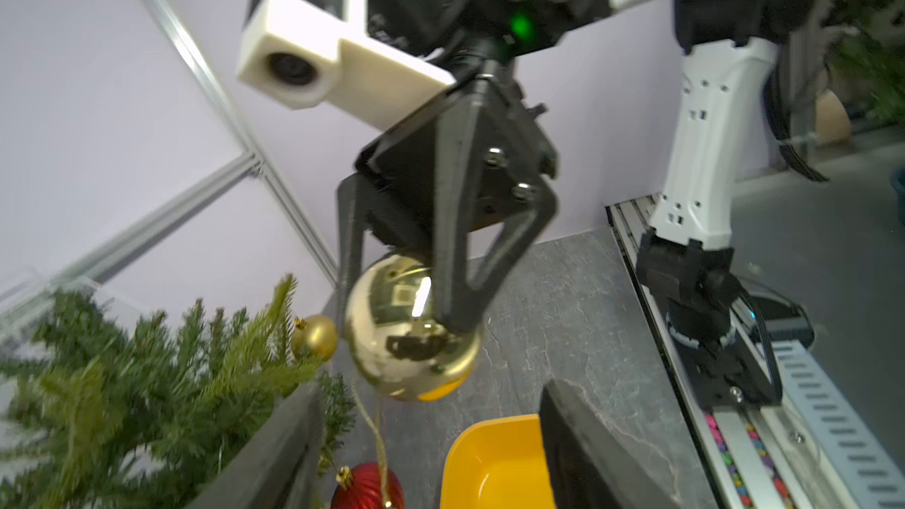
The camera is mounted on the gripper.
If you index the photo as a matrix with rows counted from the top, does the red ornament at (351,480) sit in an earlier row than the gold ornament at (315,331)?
No
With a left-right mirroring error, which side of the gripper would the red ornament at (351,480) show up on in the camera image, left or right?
Right
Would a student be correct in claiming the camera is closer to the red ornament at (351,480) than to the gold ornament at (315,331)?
Yes
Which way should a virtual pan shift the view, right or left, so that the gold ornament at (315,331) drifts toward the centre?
Left
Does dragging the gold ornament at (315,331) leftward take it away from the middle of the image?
Yes
